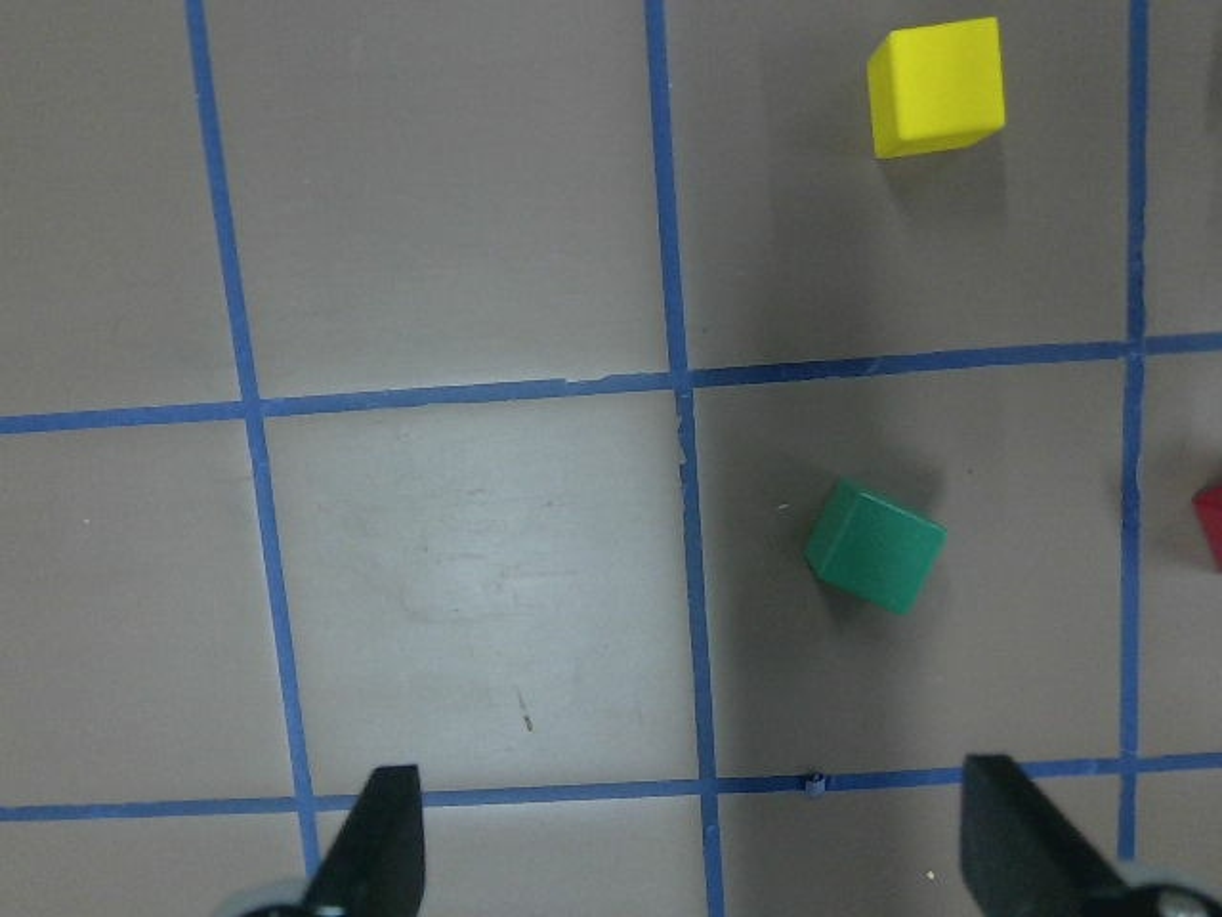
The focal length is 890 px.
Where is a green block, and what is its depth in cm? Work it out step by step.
Location: (871, 545)
Endpoints: (820, 522), (926, 575)
Size in pixels = √((926 - 820)² + (575 - 522)²) = 119 px
Real size ≈ 6.0 cm
Distance = focal length · real size / size in pixels = 890 · 6.0 / 119 = 44.9 cm
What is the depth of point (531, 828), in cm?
55.9
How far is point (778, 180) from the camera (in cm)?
46.4
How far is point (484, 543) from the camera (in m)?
0.516
